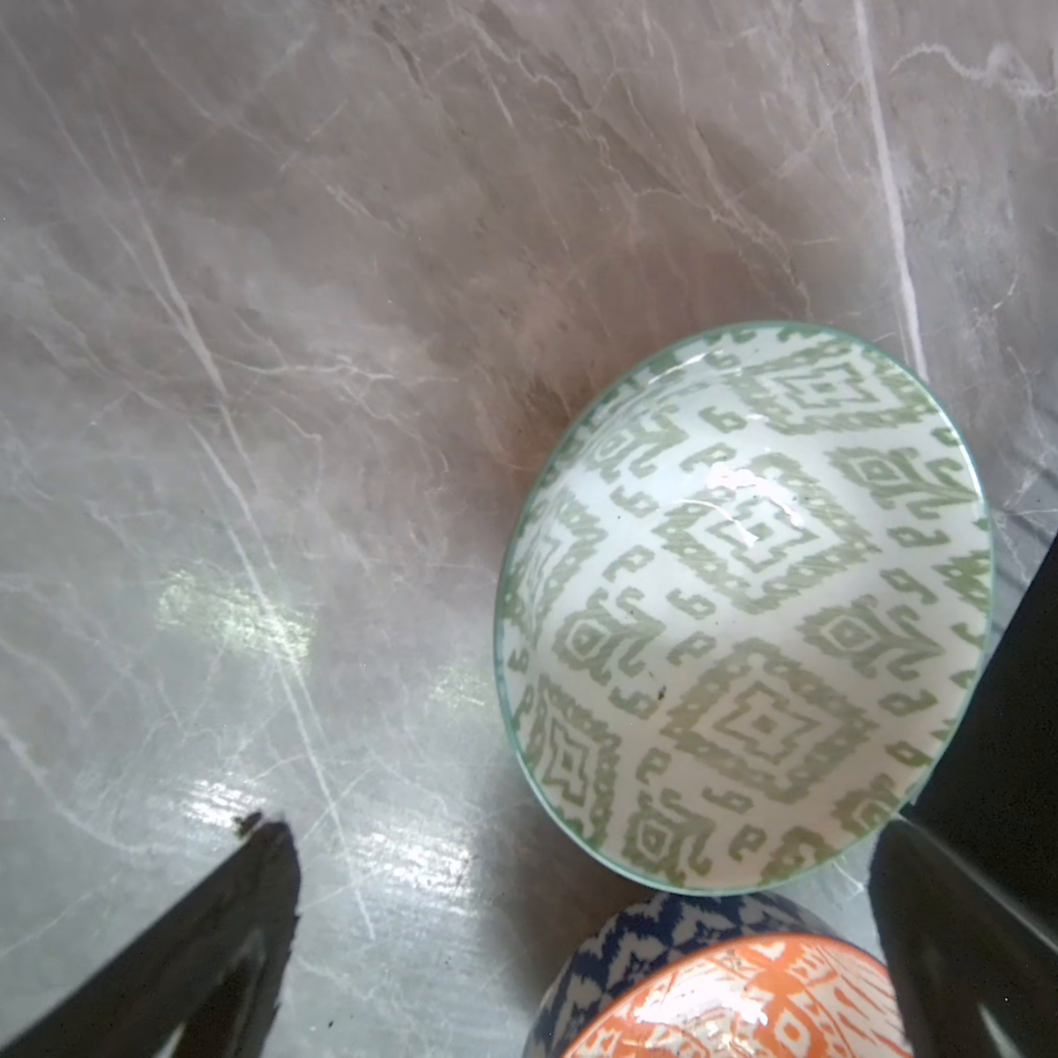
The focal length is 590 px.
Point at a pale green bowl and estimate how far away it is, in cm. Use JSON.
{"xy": [744, 606], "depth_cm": 17.9}
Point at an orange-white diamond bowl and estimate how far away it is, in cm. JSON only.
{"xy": [735, 1007], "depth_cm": 19.6}
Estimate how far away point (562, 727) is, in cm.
14.0
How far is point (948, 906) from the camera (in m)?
0.08
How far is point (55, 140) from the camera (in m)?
0.13
